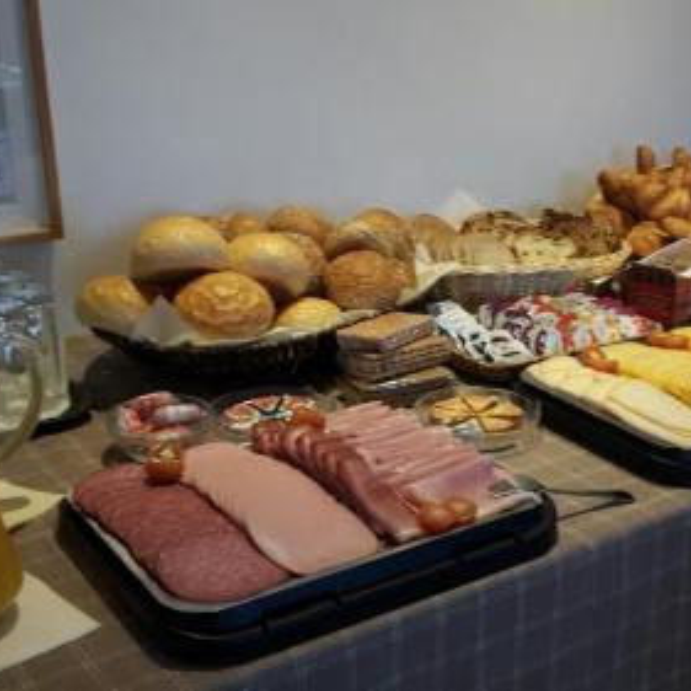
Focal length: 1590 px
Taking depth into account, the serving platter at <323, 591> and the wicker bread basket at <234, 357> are 1.5 ft apart.
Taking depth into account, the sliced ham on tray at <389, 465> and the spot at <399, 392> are 0.9 ft apart.
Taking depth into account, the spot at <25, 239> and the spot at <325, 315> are 1.2 ft apart.
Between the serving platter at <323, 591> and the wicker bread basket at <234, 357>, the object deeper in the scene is the wicker bread basket.
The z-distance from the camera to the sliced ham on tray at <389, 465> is 5.1 ft.
